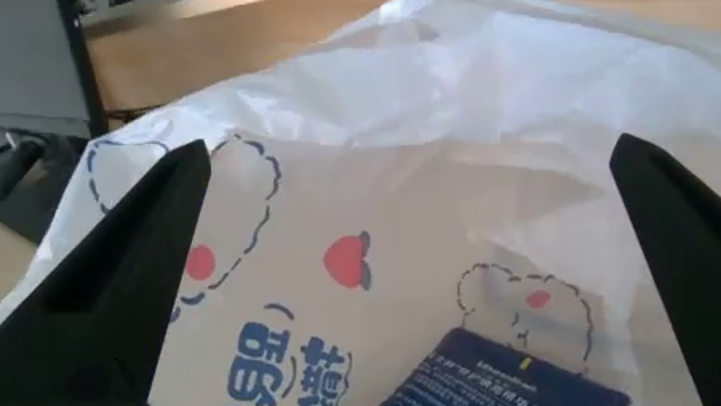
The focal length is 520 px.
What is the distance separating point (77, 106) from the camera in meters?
0.436

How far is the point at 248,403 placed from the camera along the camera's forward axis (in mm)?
213

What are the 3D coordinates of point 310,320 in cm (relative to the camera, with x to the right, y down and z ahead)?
(-2.2, 5.2, 23.8)

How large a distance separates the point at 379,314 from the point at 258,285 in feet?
0.205

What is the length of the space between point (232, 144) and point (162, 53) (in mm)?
552

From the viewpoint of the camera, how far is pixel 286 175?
0.696 feet

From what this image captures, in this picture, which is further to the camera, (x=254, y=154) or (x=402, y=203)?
(x=402, y=203)

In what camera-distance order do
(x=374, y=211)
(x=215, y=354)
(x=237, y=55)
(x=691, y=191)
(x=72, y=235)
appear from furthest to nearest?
(x=237, y=55) → (x=374, y=211) → (x=215, y=354) → (x=72, y=235) → (x=691, y=191)

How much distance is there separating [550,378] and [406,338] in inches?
2.63

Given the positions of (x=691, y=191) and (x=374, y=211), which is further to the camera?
(x=374, y=211)

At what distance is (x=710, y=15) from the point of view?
346 mm

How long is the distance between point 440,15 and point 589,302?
0.515 feet

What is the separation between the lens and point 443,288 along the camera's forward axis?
0.264 m

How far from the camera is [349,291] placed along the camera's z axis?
25.3 cm

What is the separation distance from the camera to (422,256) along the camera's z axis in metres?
0.264

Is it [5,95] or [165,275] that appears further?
[5,95]

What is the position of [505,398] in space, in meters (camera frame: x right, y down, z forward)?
(0.059, 0.080, 0.215)

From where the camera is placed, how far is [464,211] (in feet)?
0.840

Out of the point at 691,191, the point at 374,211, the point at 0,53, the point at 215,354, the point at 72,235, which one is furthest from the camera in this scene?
the point at 0,53

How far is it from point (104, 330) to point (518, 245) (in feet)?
0.706

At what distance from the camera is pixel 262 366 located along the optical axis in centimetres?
22.1

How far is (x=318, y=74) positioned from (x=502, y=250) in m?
0.144

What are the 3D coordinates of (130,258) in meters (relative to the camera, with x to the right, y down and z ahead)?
(-0.037, 0.009, 0.085)
